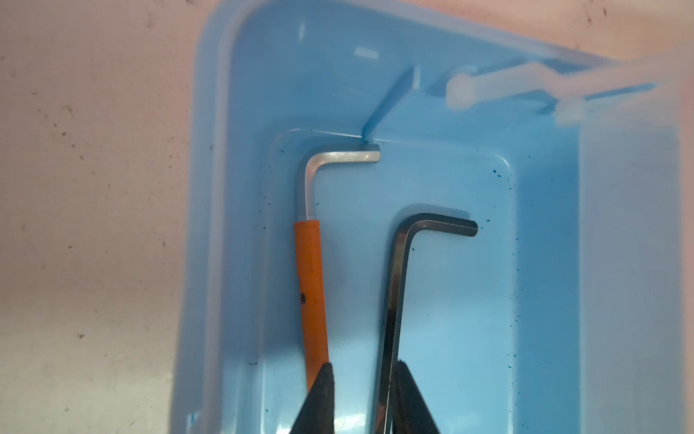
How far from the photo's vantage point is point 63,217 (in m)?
0.113

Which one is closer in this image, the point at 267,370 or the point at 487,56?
the point at 487,56

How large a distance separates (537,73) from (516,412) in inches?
6.44

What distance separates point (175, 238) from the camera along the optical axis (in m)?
0.121

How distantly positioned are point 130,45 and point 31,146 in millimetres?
52

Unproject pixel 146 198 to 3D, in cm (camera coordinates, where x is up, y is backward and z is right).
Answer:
(0.7, -12.0, -8.3)

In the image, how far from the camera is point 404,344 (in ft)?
0.456

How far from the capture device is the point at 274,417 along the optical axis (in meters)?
0.124

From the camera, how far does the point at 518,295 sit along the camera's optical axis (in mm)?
154

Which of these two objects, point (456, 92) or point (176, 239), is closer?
point (456, 92)

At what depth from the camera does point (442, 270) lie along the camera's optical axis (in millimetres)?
145

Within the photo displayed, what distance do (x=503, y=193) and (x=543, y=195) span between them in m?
0.020

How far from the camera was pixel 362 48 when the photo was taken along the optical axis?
7.9cm

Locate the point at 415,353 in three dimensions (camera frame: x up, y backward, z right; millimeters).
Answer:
(-65, -140, 35)

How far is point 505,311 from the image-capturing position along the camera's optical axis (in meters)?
0.153

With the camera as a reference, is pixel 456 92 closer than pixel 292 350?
Yes

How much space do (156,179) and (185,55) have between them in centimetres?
5.2

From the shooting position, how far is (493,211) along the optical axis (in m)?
0.154

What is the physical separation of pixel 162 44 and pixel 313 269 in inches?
4.35

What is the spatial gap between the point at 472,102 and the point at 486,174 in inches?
3.04

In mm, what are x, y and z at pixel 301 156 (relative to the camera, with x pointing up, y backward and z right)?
(26, -131, -20)
